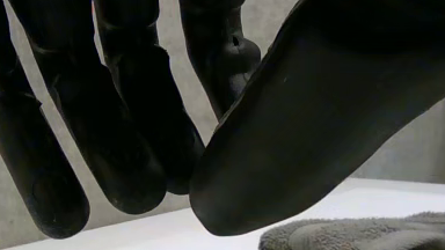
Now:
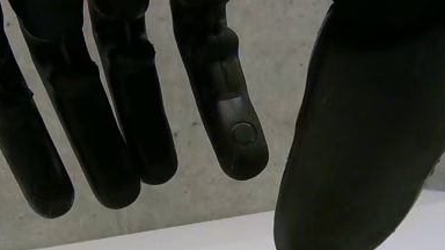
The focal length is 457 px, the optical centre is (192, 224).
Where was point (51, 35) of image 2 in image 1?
on the gripper
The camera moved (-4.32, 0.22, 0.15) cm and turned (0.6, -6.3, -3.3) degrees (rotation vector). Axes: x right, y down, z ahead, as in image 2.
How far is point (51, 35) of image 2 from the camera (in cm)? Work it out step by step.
Same point in image 1: it moves with the camera, so can't triangulate
Depth by eye: about 12.4 cm
